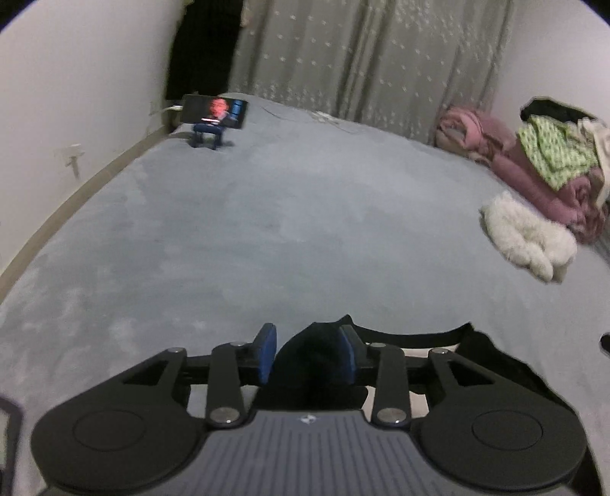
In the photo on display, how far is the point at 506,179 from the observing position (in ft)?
3.924

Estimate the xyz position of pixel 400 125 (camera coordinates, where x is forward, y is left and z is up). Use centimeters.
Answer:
(208.6, -77.4, 116.0)

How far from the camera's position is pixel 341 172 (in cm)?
61.3

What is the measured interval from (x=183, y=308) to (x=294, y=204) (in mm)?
265

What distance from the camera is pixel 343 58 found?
1723 mm

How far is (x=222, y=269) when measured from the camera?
0.954 ft

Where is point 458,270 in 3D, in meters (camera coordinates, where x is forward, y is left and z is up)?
(0.411, -0.242, -0.010)

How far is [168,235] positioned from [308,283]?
0.173m

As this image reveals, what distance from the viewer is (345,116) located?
6.592ft

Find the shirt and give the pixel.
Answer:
(313, 359)

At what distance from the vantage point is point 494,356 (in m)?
0.253

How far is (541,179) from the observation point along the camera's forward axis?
0.976m

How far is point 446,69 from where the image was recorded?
69.29 inches

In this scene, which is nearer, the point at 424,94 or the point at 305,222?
the point at 305,222

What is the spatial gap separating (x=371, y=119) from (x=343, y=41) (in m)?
0.691

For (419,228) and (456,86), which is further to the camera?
(456,86)

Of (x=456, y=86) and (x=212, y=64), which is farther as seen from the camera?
(x=456, y=86)

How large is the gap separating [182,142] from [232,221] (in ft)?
1.174
